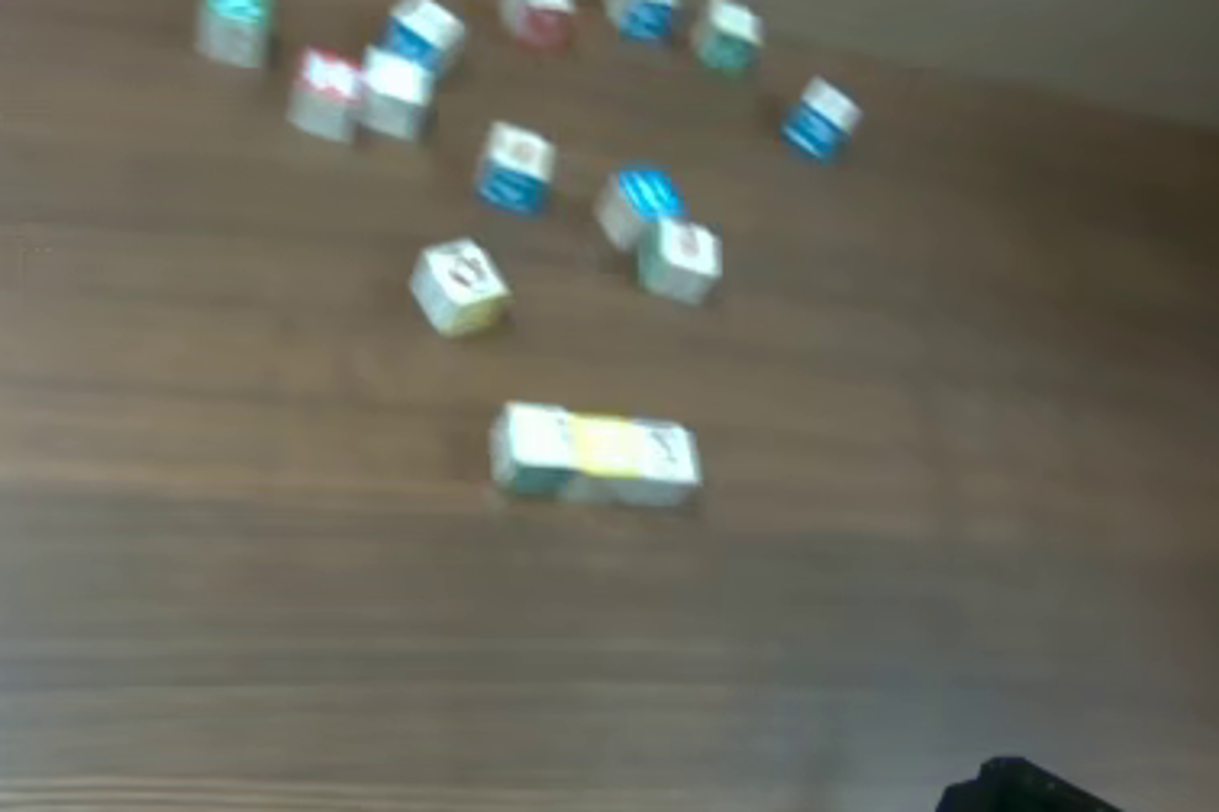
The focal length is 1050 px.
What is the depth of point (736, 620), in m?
0.500
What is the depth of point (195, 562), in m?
0.439
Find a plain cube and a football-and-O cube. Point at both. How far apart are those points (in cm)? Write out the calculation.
Plain cube: pixel (682, 249), depth: about 56.7 cm
Football-and-O cube: pixel (330, 85), depth: about 55.3 cm
Gap across the image: about 20.7 cm
Depth gap = 56.7 - 55.3 = 1.4 cm
Distance = sqrt(gap across the image^2 + depth gap^2) = sqrt(20.7^2 + 1.4^2) = 20.7 cm
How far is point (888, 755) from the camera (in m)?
0.488
